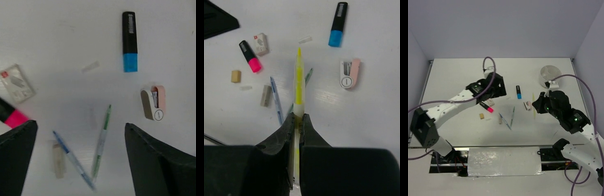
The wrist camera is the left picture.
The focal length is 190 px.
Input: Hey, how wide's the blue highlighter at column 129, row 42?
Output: 26mm.
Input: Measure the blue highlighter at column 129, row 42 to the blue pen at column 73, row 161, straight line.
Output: 231mm.
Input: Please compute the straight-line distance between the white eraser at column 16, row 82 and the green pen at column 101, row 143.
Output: 181mm.
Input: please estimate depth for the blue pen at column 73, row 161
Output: 330mm.
